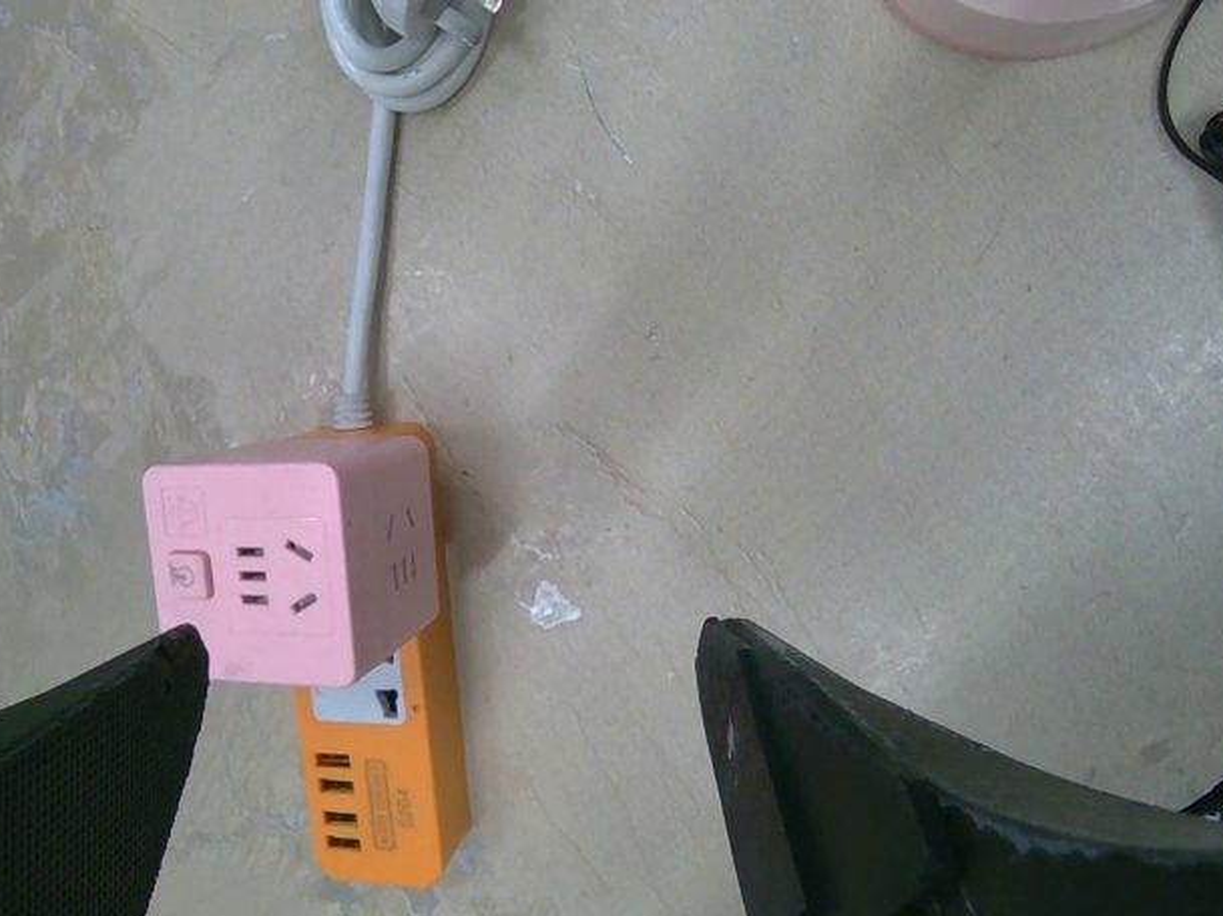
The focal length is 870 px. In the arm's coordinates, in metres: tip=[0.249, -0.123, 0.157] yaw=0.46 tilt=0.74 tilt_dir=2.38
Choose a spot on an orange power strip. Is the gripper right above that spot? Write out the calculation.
Orange power strip: pixel (382, 768)
Spot straight below the gripper: (616, 499)
Offset right in the image ≈ -0.072 m
Offset up in the image ≈ -0.091 m
Image right, in the arm's axes = (cos(yaw), sin(yaw)) = (cos(0.46), sin(0.46)) = (0.896, 0.444)
Image up, in the arm's axes = (-sin(yaw), cos(yaw)) = (-0.444, 0.896)
Move = offset right × image right + offset up × image up = -0.072 × (0.896, 0.444) + (-0.091) × (-0.444, 0.896) = (-0.024, -0.114) m
Goal = tip + move = (0.249, -0.123) + (-0.024, -0.114) = (0.225, -0.237) m
Distance to move = √((-0.024)² + (-0.114)²) = 0.116 m
Lined up (within 0.02 m)? 0.116 ≥ 0.02, so no
